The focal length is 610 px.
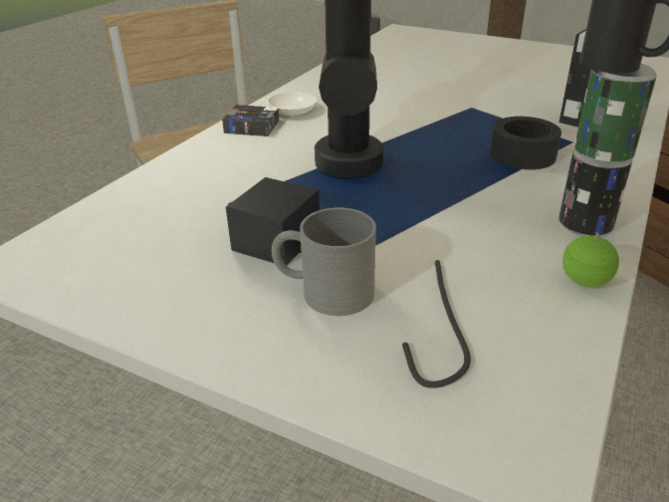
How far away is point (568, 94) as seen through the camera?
1.112 meters

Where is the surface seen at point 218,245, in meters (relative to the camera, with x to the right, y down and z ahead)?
(-0.154, -0.007, 0.818)

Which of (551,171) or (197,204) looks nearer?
(197,204)

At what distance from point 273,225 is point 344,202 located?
7.44 inches

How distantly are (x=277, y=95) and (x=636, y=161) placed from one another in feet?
2.222

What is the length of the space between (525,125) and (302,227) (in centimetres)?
54.9

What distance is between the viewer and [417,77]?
1.378 m

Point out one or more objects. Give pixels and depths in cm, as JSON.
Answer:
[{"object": "can", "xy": [592, 195], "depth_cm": 78.3}, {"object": "mug", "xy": [334, 268], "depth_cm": 65.6}, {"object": "box", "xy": [270, 217], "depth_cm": 74.3}]

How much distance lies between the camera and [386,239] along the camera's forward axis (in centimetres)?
82.2

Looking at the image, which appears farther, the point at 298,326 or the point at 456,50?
the point at 456,50

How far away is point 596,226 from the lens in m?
0.805

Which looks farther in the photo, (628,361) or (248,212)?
(628,361)

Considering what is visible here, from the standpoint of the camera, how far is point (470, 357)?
0.626m

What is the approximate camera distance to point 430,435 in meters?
0.552

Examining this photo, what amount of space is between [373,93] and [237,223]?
0.294 meters

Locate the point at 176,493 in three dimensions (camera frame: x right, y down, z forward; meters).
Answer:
(-0.373, 0.573, 1.459)

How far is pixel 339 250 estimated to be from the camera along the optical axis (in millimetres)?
643

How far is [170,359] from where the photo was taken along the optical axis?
0.642m
